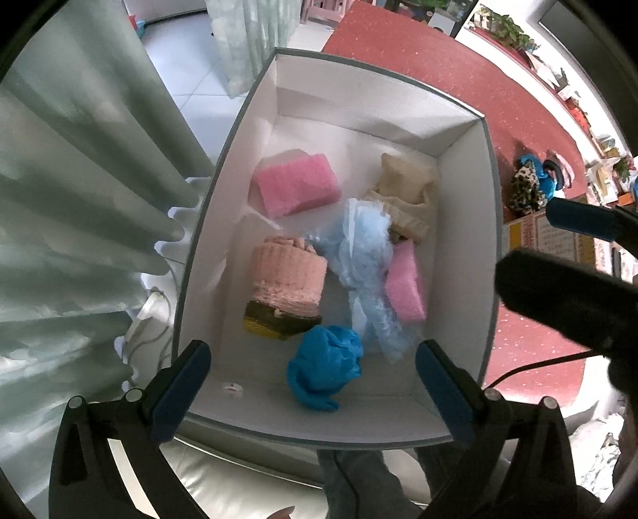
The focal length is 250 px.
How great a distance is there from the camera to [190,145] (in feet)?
1.905

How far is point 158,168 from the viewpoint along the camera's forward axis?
49.3 cm

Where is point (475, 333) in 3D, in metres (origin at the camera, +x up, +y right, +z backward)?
(-0.046, 0.123, -0.151)

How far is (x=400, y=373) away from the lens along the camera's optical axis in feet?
0.713

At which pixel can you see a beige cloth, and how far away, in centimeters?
(406,191), 20.2 centimeters

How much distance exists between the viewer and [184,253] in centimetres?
75.1

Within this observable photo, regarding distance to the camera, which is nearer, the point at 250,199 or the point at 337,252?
the point at 337,252

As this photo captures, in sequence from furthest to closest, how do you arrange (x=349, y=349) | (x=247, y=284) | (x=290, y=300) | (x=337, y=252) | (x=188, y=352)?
(x=247, y=284)
(x=337, y=252)
(x=290, y=300)
(x=349, y=349)
(x=188, y=352)

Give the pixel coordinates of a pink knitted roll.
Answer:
[288, 275]

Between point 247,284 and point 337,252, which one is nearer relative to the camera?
point 337,252

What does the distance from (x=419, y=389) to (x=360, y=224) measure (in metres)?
0.168

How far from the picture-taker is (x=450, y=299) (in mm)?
194

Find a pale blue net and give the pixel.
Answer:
(367, 255)

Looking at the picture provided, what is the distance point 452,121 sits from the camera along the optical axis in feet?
0.585

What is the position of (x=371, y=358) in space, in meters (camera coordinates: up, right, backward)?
(-0.081, 0.054, -0.216)

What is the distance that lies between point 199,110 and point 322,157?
977 mm

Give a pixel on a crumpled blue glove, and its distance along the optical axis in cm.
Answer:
(325, 367), 14.1 cm

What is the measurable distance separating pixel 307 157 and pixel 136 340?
2.888 ft

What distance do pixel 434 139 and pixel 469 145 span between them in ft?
0.150

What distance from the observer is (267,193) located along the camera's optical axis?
202mm

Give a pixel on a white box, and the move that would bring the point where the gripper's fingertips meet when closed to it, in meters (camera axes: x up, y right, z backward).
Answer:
(466, 223), offset (0.079, 0.138, -0.055)

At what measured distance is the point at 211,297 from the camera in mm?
166
